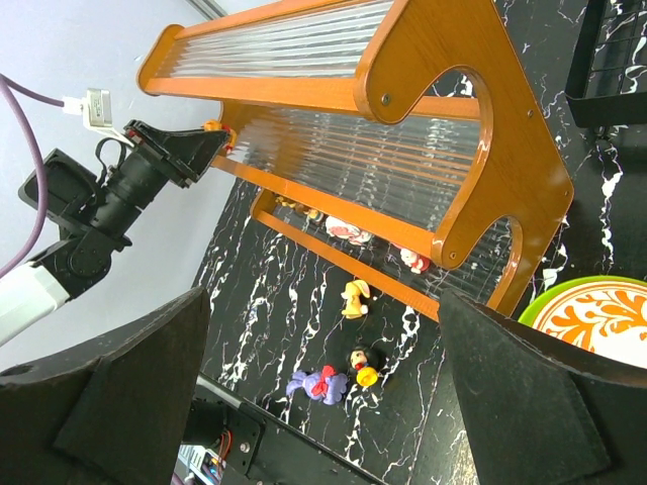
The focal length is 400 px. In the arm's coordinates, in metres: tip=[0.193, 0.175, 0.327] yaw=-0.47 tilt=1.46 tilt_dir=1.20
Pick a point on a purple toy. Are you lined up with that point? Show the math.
Purple toy: pixel (327, 386)
Where the gripper would land if it went straight down: (552, 406)
Error right in the image ≈ -0.233 m
Error up in the image ≈ 0.045 m
Image right, in the arm's axes = (cos(yaw), sin(yaw)) = (cos(-0.47), sin(-0.47)) = (0.892, -0.453)
Image up, in the arm's axes = (-sin(yaw), cos(yaw)) = (0.453, 0.892)
Move = error right × image right + error up × image up = -0.233 × (0.892, -0.453) + 0.045 × (0.453, 0.892) = (-0.187, 0.146) m
New position = tip + move = (0.193, 0.175) + (-0.187, 0.146) = (0.006, 0.321) m
Length of the move = √((-0.187)² + 0.146²) = 0.237 m
Lined up (within 0.02 m)? 0.237 ≥ 0.02, so no
